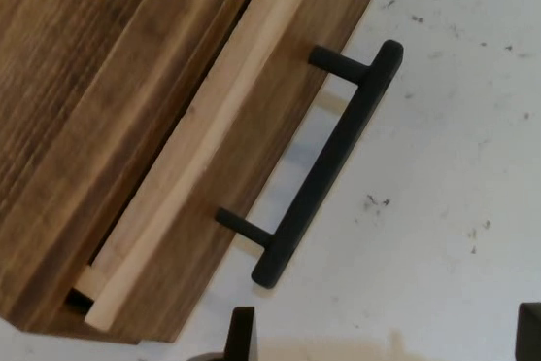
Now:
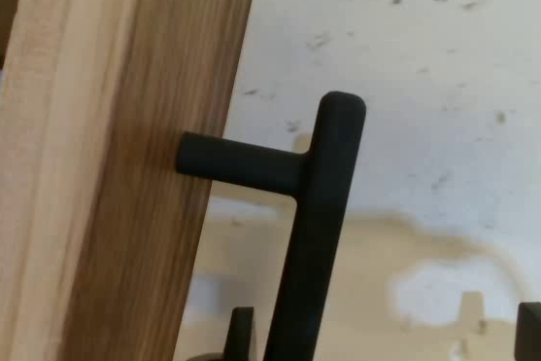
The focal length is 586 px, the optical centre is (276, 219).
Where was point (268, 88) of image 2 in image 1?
[401, 73]
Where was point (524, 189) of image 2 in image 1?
[532, 156]
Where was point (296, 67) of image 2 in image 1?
[420, 66]
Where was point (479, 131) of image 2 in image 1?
[514, 121]
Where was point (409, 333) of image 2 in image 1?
[444, 218]
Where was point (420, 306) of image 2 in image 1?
[454, 205]
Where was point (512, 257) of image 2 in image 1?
[515, 191]
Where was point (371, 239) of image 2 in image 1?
[437, 164]
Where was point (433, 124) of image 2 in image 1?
[489, 111]
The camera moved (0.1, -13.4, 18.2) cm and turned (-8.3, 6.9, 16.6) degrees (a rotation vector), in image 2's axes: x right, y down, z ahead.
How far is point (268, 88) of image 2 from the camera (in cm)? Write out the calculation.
In image 1: (401, 73)
Lens distortion: small
Corrected for the turn = (401, 73) rotated by (8.3, -6.9, -16.6) degrees = (273, -38)
Parallax in y = -38 − 88 = -126 px
Pixels from centre = -38 − 219 = -257 px
Depth = (focal length × move down − pixels from centre × move ahead) ÷ parallax = (586 × (-13.4) − (-257) × 18.2) ÷ (-126) = (-7852.4 − (-4677.4)) ÷ (-126) = -3175 ÷ (-126) = 25.2 cm
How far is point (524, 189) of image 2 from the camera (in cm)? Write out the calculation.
In image 1: (532, 156)
Lens distortion: small
Corrected for the turn = (532, 156) rotated by (8.3, -6.9, -16.6) degrees = (420, 13)
Parallax in y = 13 − 189 = -176 px
Pixels from centre = 13 − 219 = -206 px
Depth = (focal length × move down − pixels from centre × move ahead) ÷ parallax = (586 × (-13.4) − (-206) × 18.2) ÷ (-176) = (-7852.4 − (-3749.2)) ÷ (-176) = -4103.2 ÷ (-176) = 23.3 cm
